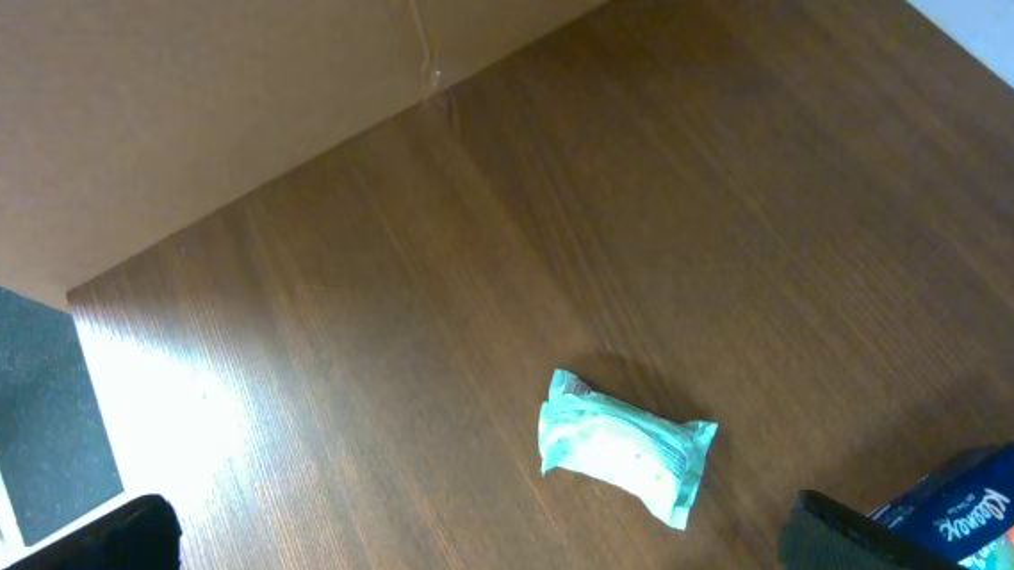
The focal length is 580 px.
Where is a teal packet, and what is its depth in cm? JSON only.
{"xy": [610, 442], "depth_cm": 39.0}
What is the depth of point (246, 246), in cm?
52.0
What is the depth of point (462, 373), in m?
0.46
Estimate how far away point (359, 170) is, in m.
0.54
